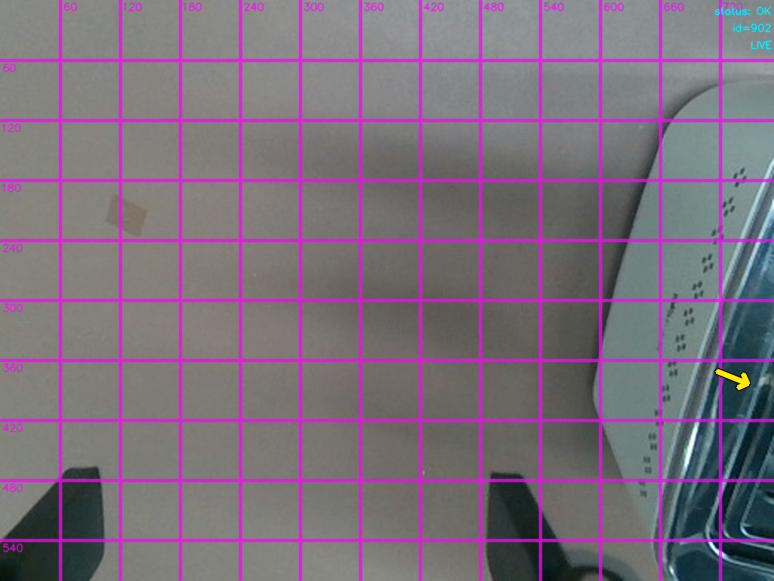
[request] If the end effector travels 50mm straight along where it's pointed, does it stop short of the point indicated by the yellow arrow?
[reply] Yes.
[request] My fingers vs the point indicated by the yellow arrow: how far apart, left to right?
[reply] 179mm to the right.
